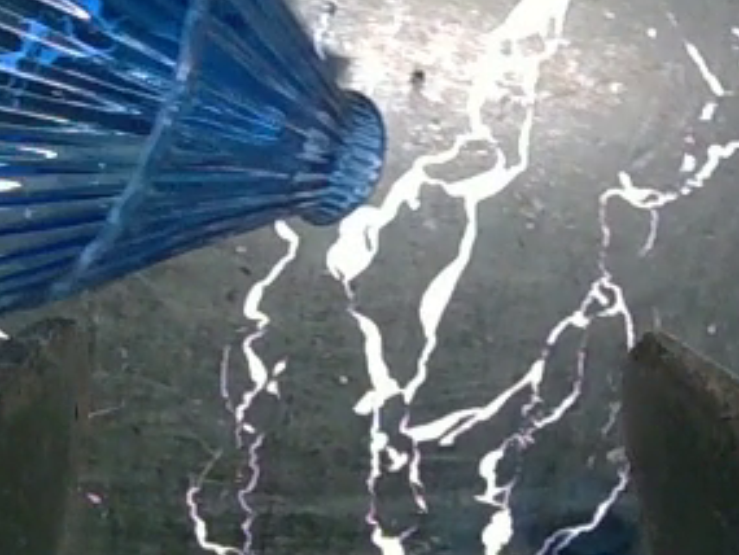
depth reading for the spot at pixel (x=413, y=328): 0.298 metres
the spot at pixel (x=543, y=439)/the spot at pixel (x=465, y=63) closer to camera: the spot at pixel (x=465, y=63)
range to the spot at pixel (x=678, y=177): 0.292 metres
